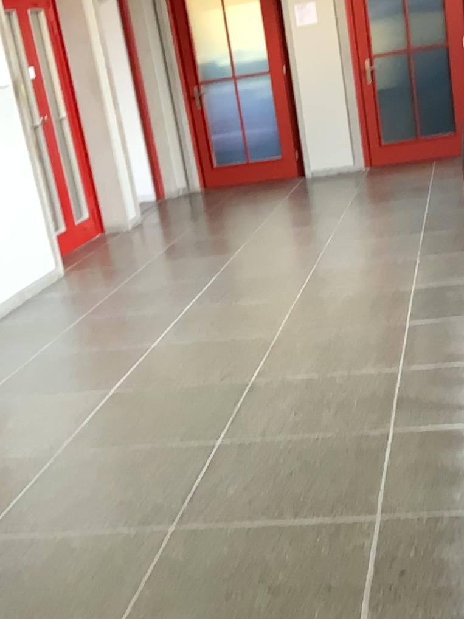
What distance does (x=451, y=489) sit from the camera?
318cm

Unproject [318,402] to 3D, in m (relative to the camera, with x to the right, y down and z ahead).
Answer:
(0.37, 0.40, 4.09)

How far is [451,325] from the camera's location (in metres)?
4.76

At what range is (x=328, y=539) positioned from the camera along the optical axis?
2.99 m

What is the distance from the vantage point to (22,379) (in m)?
5.04

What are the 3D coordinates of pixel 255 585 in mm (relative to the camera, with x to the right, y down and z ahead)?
(68, 801, 2801)

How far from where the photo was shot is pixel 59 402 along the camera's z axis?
462cm

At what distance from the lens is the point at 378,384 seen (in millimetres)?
4196

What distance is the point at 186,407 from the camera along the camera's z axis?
168 inches

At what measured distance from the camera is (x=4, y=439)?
428 cm

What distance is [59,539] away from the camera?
3279mm
